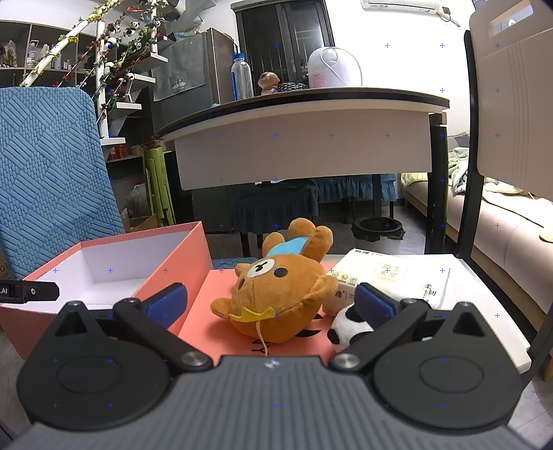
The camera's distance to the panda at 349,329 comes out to 202 mm.
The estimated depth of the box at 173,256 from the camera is 322 mm.
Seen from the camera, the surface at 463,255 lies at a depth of 426 mm.
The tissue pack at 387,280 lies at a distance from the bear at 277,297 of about 116 mm.
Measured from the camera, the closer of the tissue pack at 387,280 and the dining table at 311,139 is the tissue pack.
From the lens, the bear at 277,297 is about 232 mm away.
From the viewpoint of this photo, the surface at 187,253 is 371 mm away.
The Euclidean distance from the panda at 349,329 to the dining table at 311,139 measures 449 mm.
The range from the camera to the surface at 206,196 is 1933 mm.
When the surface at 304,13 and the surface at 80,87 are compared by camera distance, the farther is the surface at 304,13.
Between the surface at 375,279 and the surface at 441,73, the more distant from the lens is the surface at 441,73.
